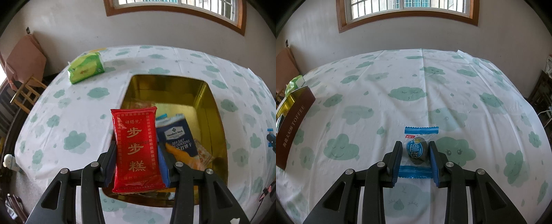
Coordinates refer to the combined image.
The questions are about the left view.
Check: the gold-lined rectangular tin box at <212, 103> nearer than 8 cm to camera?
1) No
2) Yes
1)
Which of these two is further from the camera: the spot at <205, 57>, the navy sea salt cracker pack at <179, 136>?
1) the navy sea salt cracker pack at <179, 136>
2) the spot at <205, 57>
2)
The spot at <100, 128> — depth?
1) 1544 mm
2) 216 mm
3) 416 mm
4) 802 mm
2)
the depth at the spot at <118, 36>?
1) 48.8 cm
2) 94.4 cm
2)
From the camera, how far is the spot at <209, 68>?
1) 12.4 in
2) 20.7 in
1)
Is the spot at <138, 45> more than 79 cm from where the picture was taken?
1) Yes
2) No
2)
